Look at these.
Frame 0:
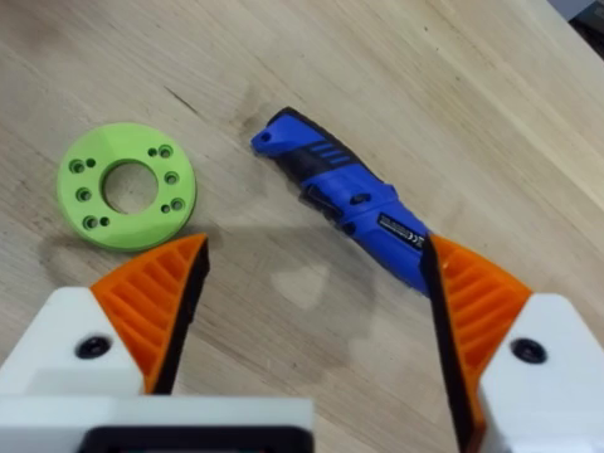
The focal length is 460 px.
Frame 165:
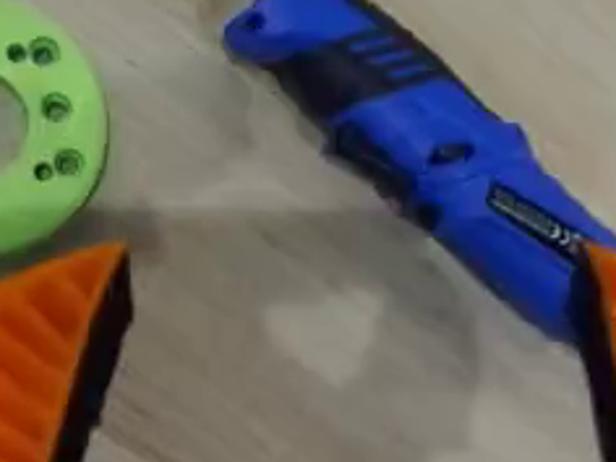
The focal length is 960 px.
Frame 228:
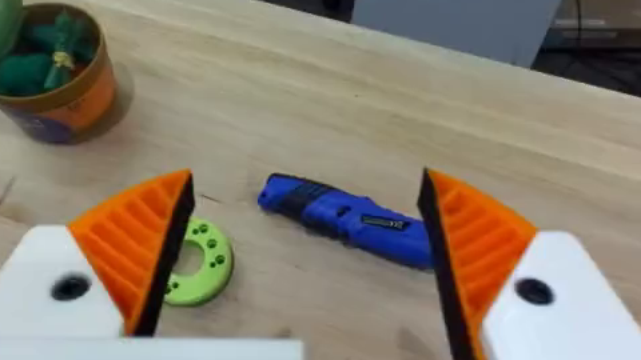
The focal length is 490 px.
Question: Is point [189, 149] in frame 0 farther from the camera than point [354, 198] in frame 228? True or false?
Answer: False

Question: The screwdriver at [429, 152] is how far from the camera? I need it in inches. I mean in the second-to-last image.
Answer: About 12.7 in

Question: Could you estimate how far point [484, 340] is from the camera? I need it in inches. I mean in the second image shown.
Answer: About 14.9 in

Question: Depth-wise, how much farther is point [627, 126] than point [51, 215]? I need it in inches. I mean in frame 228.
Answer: About 4.2 in

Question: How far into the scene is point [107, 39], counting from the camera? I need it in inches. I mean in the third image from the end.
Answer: About 12.7 in

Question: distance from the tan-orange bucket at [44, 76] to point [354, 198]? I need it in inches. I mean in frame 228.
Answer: About 14.0 in

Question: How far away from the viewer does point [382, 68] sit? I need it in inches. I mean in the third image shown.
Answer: About 24.7 in

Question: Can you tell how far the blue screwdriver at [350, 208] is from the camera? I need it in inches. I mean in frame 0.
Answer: About 12.7 in

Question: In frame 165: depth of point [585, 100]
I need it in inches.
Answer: About 15.3 in

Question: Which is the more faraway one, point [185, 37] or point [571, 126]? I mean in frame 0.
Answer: Point [571, 126]

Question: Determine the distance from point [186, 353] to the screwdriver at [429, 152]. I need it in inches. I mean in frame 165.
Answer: About 4.4 in

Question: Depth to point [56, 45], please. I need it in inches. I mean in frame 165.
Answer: About 12.6 in

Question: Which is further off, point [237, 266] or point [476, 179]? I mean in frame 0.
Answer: Point [476, 179]

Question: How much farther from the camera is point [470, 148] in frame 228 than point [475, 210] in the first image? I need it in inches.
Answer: 6.9 in

